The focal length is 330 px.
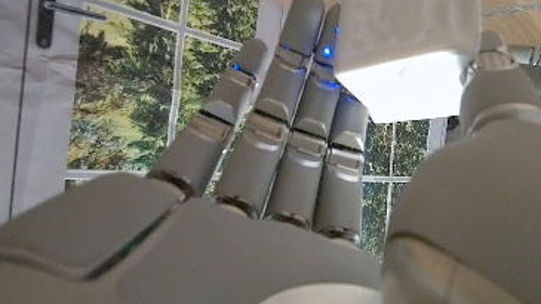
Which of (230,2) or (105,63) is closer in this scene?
(105,63)

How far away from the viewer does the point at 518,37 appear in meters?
0.481

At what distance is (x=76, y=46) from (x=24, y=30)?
46mm

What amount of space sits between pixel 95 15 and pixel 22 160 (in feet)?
0.583

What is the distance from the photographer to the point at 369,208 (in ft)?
2.482

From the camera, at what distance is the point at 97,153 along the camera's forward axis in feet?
1.560

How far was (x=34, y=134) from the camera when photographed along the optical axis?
0.441 meters

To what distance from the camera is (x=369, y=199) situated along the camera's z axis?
0.754 m

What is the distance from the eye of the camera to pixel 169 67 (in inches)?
19.92

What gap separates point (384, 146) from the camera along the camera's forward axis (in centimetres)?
76.1

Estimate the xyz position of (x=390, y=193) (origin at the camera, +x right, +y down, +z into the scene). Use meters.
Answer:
(0.306, 0.097, 0.791)

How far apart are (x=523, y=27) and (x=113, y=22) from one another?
582 millimetres

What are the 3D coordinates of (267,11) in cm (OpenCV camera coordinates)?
(0.0, -22.4, 57.3)

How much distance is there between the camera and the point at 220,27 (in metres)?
0.535

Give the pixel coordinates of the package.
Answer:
[408, 5]

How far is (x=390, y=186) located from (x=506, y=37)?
40.7 centimetres
